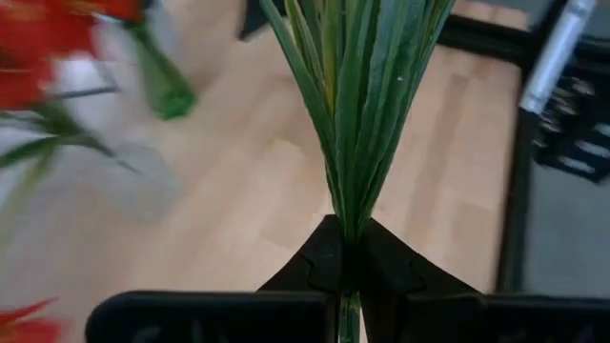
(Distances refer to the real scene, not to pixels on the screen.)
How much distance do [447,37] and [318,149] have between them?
320mm

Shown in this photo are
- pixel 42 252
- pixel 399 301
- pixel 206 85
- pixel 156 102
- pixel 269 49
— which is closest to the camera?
pixel 399 301

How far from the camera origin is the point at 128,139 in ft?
1.35

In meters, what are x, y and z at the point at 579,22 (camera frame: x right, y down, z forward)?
(0.358, -0.202, 0.404)

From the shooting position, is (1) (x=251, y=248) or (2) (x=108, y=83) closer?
(1) (x=251, y=248)

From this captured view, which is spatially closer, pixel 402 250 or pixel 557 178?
pixel 402 250

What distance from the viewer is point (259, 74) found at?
1.591ft

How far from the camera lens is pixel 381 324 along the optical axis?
6.8 cm

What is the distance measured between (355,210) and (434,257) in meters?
0.26

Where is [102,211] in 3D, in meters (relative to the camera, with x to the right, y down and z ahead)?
(-0.235, 0.041, 0.350)

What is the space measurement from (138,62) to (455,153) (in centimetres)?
41.4

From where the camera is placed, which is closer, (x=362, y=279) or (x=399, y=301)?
(x=399, y=301)

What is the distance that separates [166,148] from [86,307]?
0.649ft

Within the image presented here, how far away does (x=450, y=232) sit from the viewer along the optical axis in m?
0.33

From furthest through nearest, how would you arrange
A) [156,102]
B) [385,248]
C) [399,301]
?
[156,102]
[385,248]
[399,301]

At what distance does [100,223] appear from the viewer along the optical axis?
34.1cm

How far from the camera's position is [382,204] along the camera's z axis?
35.4 cm

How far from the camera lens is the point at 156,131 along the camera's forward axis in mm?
419

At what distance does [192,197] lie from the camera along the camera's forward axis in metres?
0.36

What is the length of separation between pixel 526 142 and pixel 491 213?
5.10 inches

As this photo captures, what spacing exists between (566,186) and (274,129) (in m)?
0.55

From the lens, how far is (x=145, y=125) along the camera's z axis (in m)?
0.43

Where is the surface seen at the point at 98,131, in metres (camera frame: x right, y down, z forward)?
(-0.288, -0.060, 0.420)
